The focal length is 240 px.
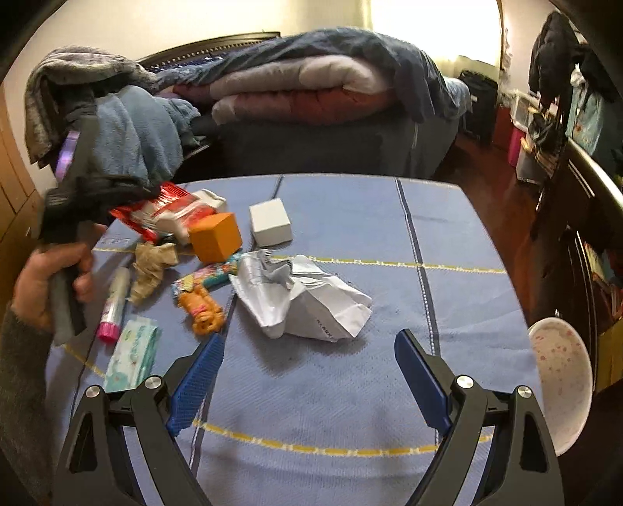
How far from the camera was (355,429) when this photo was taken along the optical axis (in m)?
0.125

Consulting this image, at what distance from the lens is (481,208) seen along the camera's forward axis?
1.058 m

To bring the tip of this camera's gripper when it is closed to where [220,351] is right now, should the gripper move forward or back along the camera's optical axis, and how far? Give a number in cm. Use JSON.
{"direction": "back", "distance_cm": 2.0}

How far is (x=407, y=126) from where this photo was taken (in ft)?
1.373

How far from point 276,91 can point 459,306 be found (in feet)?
1.962

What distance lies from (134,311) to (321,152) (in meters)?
0.479

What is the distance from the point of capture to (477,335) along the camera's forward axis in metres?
0.154

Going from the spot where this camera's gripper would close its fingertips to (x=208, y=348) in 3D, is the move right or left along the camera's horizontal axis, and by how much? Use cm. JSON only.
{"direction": "left", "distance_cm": 4.5}

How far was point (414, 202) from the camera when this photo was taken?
0.268m

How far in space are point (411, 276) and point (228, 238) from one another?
0.169 m

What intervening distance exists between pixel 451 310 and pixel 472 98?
8.508 ft

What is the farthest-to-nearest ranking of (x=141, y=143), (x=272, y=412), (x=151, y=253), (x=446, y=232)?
(x=141, y=143) → (x=446, y=232) → (x=151, y=253) → (x=272, y=412)

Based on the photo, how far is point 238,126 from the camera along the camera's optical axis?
23.43 inches

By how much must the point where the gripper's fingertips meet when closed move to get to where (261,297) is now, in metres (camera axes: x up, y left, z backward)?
(0.015, 0.033, -0.033)

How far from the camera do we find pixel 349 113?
39.6cm

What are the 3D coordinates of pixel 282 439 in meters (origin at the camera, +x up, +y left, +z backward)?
(-0.112, 0.017, -0.124)

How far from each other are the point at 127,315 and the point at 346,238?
242 millimetres

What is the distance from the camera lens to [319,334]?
0.160 m

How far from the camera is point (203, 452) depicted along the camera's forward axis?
116 millimetres

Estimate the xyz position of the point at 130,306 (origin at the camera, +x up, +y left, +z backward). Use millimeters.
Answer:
(-41, 188, -199)

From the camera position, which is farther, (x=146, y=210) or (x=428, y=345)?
(x=146, y=210)

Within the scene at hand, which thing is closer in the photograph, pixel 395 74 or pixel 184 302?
pixel 184 302

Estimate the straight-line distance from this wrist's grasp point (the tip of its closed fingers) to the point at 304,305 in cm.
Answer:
2.4

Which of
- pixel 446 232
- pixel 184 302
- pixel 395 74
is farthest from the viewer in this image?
pixel 395 74

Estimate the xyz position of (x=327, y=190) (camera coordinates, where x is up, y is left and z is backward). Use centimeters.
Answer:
(9.7, -2.4, -29.1)

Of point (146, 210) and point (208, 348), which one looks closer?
point (208, 348)

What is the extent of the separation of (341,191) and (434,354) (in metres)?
0.217
